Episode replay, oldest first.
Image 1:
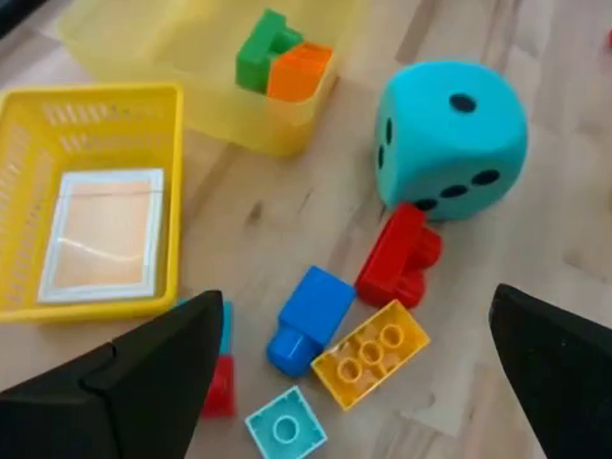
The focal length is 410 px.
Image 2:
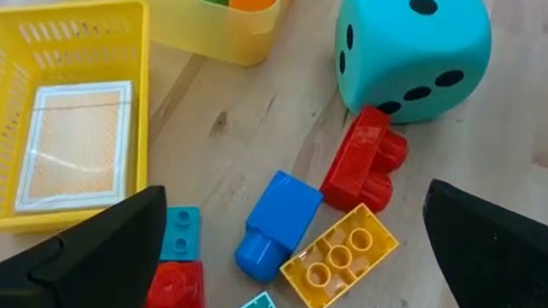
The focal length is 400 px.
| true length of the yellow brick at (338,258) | 2.5 in |
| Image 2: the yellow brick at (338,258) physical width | 1.2 in |
